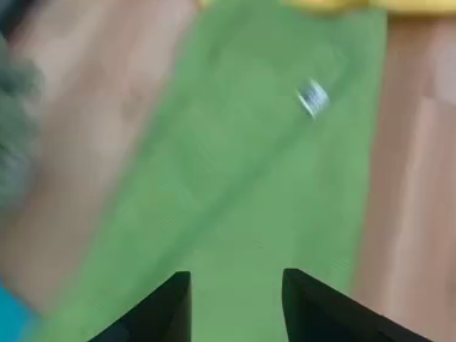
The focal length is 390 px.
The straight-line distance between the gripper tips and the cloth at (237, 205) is 6.1 in.
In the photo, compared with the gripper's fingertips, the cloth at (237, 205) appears higher.
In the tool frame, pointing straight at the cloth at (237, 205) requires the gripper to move down.
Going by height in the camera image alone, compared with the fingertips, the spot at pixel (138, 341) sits lower.
